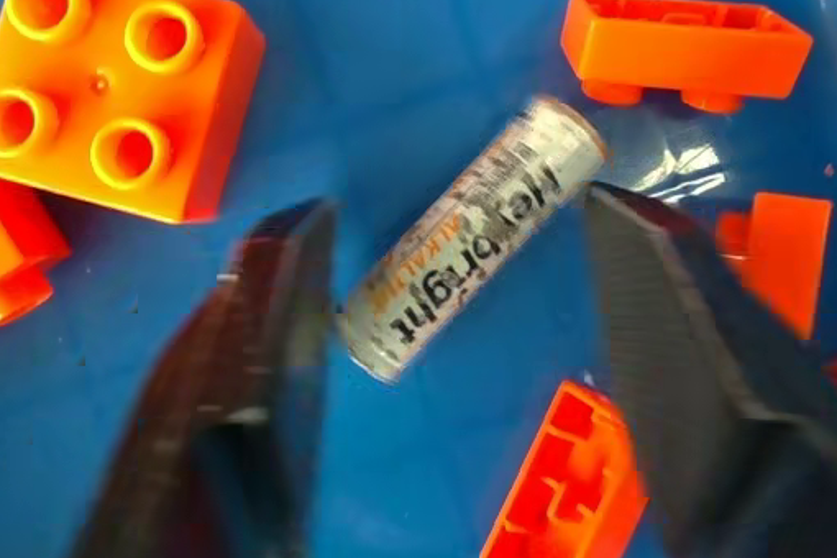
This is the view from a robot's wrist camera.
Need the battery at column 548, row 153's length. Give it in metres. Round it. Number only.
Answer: 0.05
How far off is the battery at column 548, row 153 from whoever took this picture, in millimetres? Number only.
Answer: 89
